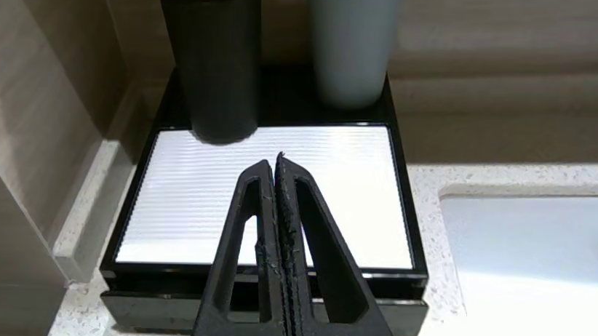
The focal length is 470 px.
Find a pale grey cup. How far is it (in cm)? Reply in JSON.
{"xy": [348, 54], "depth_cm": 37.1}
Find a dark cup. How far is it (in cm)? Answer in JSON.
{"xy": [209, 6], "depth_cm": 31.9}
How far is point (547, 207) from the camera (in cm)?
42.9
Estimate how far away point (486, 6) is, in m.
0.422
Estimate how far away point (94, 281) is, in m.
0.395
